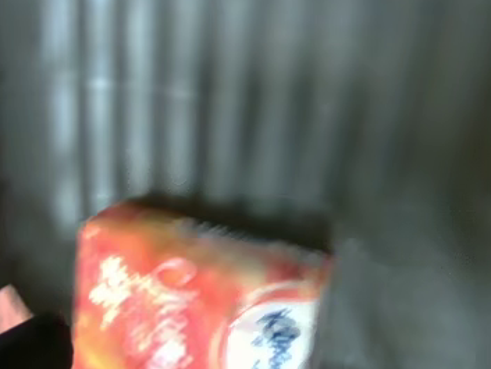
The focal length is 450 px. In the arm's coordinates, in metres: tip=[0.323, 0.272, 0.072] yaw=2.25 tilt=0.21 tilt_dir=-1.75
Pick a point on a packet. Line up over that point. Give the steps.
Packet: at (200, 290)
Spot straight below the gripper: (312, 263)
Error right in the picture: about -0.030 m
Error up in the picture: about -0.008 m
Picture right, in the arm's axes = (cos(yaw), sin(yaw)) = (cos(2.25), sin(2.25)) = (-0.628, 0.778)
Picture up, in the arm's axes = (-sin(yaw), cos(yaw)) = (-0.778, -0.628)
Move = error right * picture right + error up * picture up = -0.030 * (-0.628, 0.778) + (-0.008) * (-0.778, -0.628) = (0.025, -0.018) m
Goal = tip + move = (0.323, 0.272) + (0.025, -0.018) = (0.348, 0.254) m
Distance to move = sqrt(0.025^2 + (-0.018)^2) = 0.031 m
Lined up already (within 0.02 m)? 0.031 >= 0.02, so no
